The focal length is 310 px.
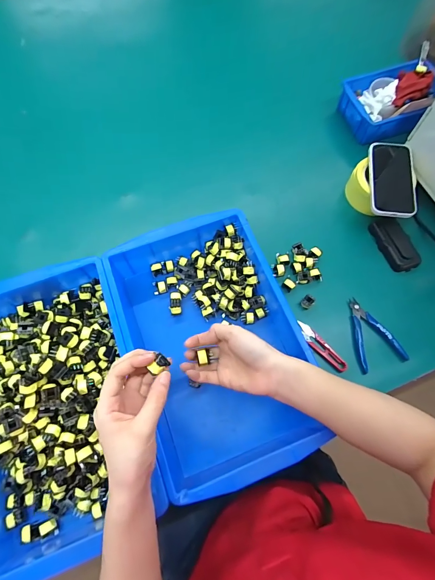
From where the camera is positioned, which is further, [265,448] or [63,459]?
[265,448]

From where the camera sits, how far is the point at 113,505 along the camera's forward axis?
0.29 meters

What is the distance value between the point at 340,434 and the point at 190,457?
21.4 centimetres

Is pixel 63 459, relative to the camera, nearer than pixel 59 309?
Yes

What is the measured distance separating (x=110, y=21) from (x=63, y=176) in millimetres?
383

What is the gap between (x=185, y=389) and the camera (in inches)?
18.80

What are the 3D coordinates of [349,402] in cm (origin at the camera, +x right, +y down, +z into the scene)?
(15.3, 13.0, 35.8)

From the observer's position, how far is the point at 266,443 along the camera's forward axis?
440 mm

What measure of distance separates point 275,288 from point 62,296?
0.32 metres

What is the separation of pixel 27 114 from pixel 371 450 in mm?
878

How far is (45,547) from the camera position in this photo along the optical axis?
395 millimetres

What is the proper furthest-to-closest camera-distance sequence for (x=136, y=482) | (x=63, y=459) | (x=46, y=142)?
(x=46, y=142)
(x=63, y=459)
(x=136, y=482)

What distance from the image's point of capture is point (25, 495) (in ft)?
1.34

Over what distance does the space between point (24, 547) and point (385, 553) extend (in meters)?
0.42

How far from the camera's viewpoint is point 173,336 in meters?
0.51

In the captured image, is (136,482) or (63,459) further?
(63,459)

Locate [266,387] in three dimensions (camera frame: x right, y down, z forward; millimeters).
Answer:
(56, 110, 351)

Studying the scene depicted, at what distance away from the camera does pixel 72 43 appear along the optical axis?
705 mm

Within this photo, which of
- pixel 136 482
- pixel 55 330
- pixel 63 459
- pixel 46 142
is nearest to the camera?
pixel 136 482

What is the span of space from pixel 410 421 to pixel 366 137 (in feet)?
1.72

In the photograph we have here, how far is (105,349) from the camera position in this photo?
425 mm

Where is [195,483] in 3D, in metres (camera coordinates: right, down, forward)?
(-0.031, 0.271, 0.433)

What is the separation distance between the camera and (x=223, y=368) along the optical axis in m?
0.39
